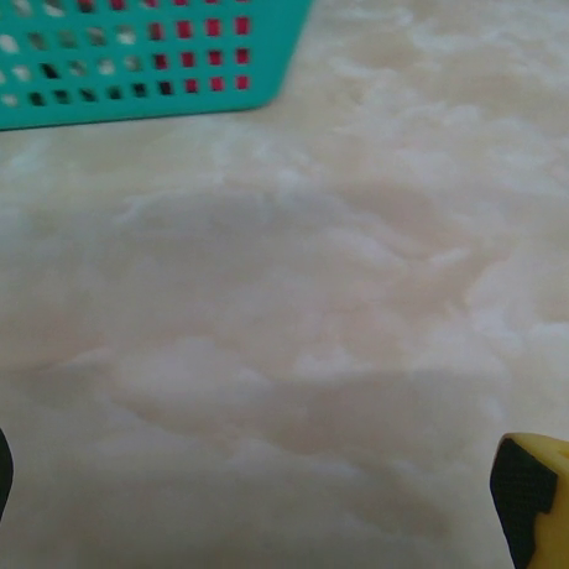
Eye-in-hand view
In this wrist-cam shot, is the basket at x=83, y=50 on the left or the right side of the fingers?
left
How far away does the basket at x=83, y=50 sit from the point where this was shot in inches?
~6.9 inches
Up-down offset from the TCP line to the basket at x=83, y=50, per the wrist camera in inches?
up 2.7 inches
